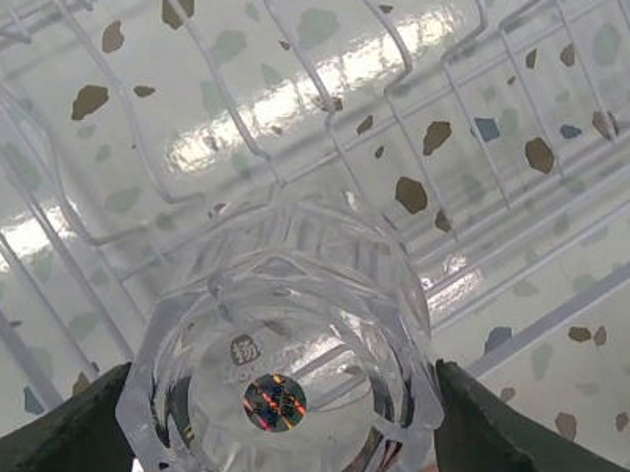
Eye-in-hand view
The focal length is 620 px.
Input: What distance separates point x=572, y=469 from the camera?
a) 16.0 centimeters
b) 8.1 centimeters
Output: b
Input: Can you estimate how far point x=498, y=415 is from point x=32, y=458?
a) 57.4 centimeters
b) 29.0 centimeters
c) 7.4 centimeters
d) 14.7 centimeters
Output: c
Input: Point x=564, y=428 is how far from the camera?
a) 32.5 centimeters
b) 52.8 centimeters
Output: a
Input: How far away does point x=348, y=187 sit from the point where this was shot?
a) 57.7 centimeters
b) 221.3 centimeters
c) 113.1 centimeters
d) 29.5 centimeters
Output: d
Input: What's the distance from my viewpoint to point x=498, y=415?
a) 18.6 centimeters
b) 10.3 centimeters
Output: b
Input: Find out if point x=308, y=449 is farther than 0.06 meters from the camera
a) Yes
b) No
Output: a
